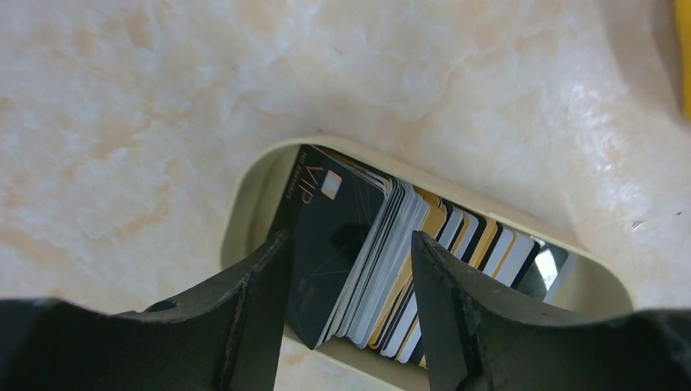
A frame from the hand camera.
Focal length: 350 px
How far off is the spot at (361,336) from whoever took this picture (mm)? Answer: 171 mm
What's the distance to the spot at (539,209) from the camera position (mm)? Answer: 179 mm
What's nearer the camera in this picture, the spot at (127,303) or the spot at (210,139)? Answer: The spot at (210,139)
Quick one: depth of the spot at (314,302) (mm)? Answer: 166 mm
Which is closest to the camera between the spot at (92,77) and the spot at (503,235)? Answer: The spot at (503,235)
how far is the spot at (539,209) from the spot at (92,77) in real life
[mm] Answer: 257 mm
